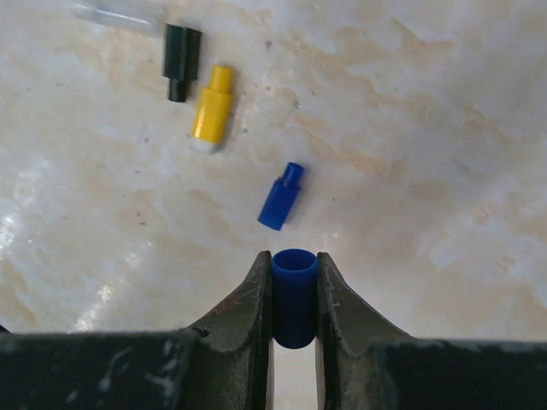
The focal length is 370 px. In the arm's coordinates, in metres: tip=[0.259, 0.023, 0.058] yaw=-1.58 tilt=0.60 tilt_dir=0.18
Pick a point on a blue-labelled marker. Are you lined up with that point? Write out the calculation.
Blue-labelled marker: pixel (294, 264)
Going straight down, the gripper lands at: (312, 222)
Offset right in the image ≈ 0.002 m
Offset up in the image ≈ 0.008 m (as if seen from straight overhead; perspective puts the point's pixel below the landing spot)
Image right, in the arm's axes = (cos(yaw), sin(yaw)) = (cos(-1.58), sin(-1.58)) = (-0.009, -1.000)
Image up, in the arm's axes = (-sin(yaw), cos(yaw)) = (1.000, -0.009)
Move = offset right · image right + offset up · image up = 0.002 · (-0.009, -1.000) + 0.008 · (1.000, -0.009) = (0.008, -0.002) m
New position = tip + move = (0.259, 0.023) + (0.008, -0.002) = (0.267, 0.021) m
Length of the move = √(0.008² + (-0.002)²) = 0.008 m
Lined up (within 0.02 m)? 0.008 < 0.02, so yes
